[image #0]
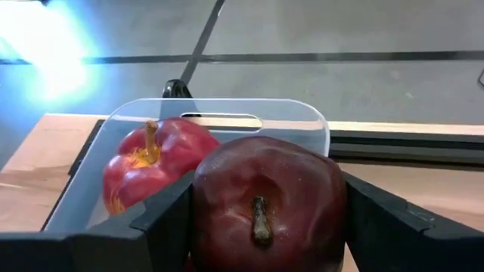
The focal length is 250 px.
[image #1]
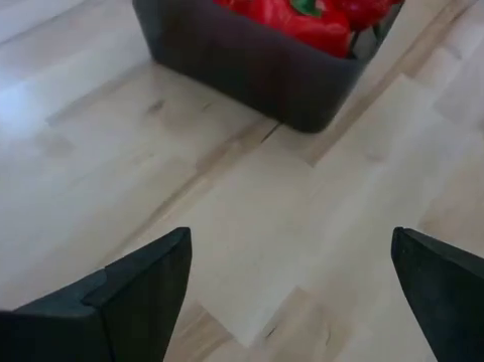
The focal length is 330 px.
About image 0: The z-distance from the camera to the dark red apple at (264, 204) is 7.7 centimeters.
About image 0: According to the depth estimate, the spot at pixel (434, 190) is 17.8 centimeters from the camera.
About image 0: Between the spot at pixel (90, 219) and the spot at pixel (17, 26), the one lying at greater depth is the spot at pixel (17, 26).
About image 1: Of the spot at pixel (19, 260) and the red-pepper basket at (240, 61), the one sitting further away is the red-pepper basket at (240, 61).
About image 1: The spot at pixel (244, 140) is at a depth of 26.0 centimeters.
